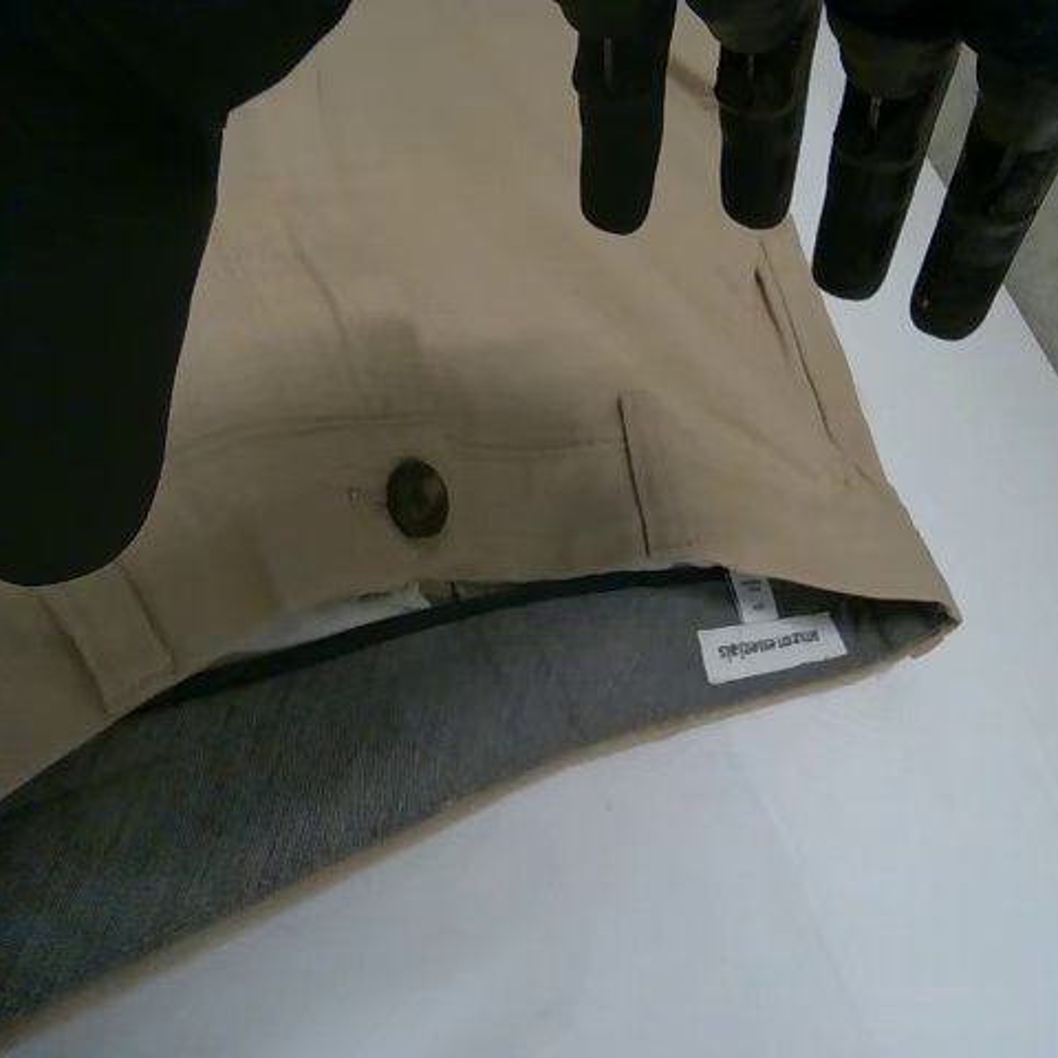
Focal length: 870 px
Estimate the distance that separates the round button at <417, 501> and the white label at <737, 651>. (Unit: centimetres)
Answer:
12
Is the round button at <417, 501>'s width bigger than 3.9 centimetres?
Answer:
no
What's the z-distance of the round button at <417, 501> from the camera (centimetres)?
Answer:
21
